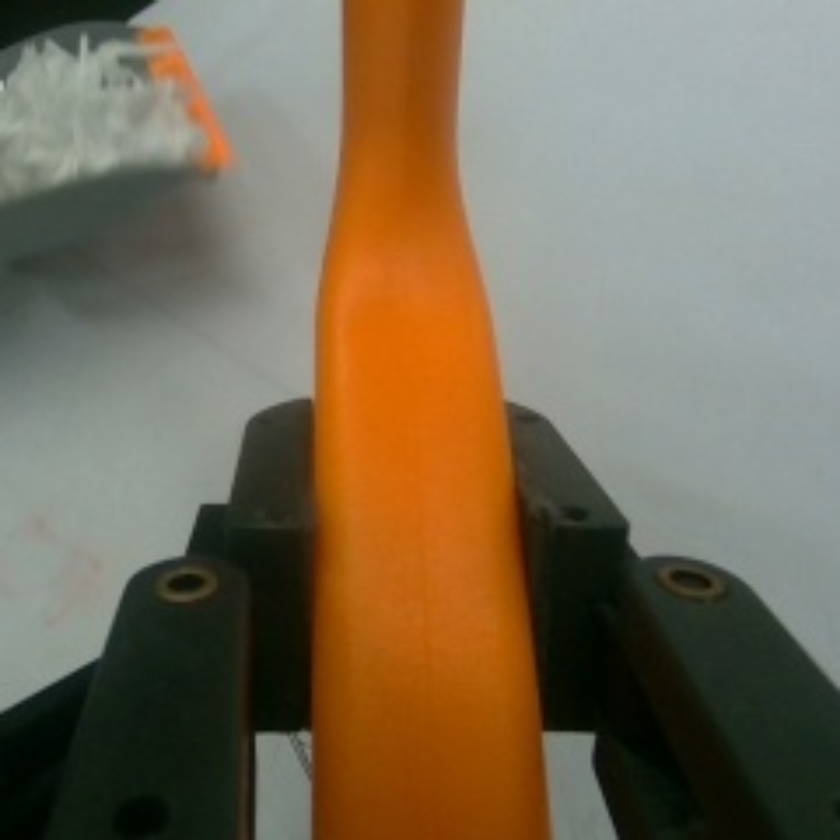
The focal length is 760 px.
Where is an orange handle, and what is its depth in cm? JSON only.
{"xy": [425, 715], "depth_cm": 7.0}
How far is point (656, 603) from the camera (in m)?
0.068
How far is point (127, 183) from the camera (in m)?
0.279
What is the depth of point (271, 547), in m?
0.077
